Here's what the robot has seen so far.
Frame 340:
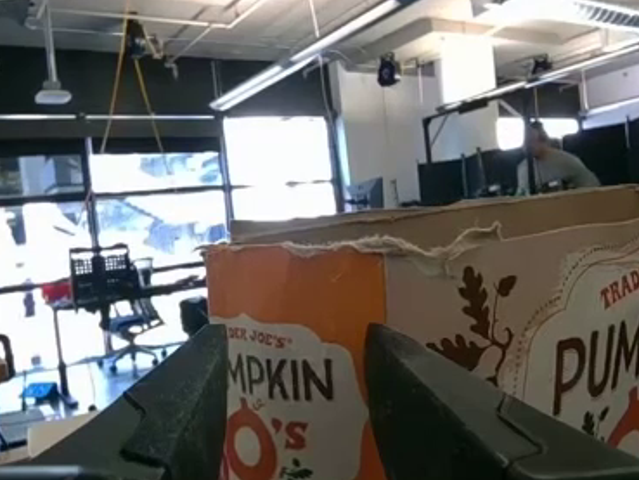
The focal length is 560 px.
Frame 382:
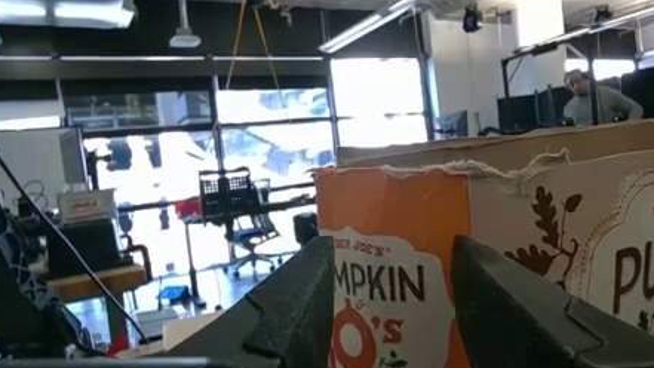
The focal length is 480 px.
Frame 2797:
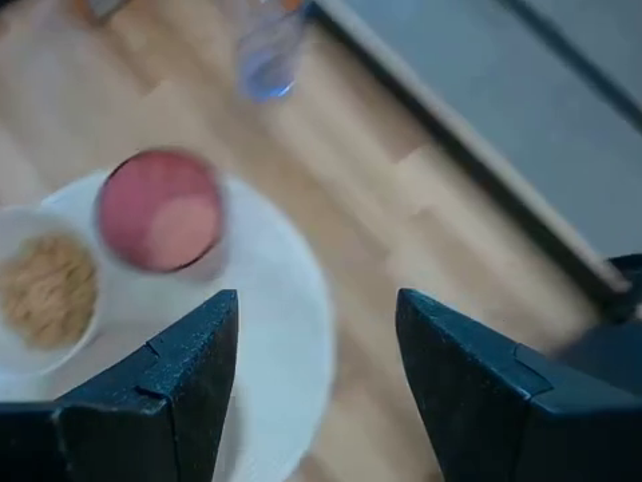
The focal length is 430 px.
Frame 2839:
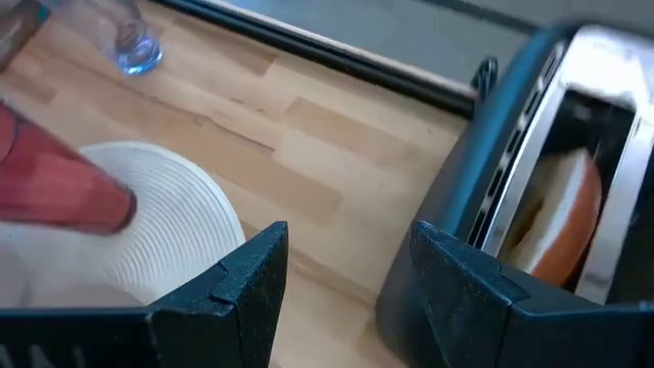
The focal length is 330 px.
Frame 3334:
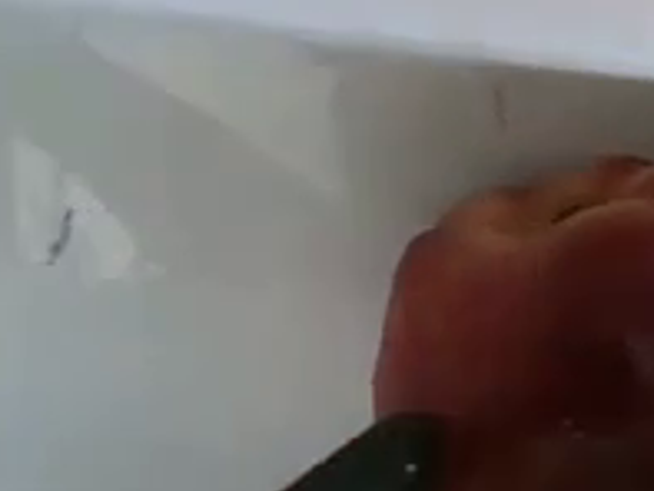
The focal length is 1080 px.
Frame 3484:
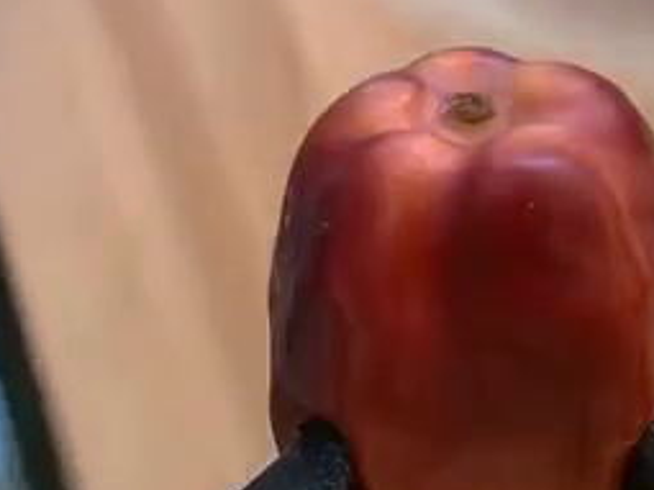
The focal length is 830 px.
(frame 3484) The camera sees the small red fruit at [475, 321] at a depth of 0.3 ft.
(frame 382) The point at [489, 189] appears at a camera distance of 0.4 ft.
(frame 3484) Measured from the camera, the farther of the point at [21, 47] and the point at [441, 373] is the point at [21, 47].
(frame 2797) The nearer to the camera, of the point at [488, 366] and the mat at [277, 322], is the point at [488, 366].
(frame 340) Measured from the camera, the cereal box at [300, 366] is 0.4 ft away.
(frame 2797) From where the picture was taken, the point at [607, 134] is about 5.0 ft away.
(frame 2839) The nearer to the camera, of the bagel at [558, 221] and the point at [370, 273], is the bagel at [558, 221].
